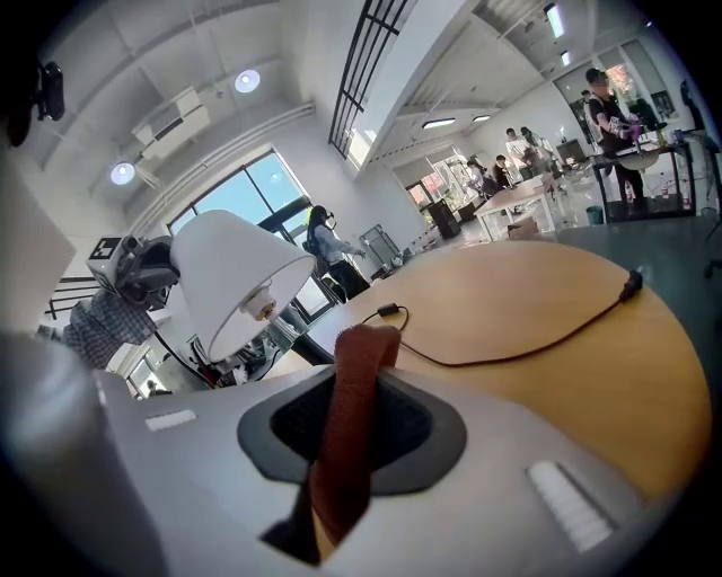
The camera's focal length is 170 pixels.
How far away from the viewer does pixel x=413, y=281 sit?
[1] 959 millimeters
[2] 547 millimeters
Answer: 2
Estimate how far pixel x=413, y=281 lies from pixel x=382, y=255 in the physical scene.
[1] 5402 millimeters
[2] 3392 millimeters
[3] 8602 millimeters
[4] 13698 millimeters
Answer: 2
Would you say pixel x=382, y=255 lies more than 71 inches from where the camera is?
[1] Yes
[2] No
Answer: 1
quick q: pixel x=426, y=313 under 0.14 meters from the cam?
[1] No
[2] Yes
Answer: 1
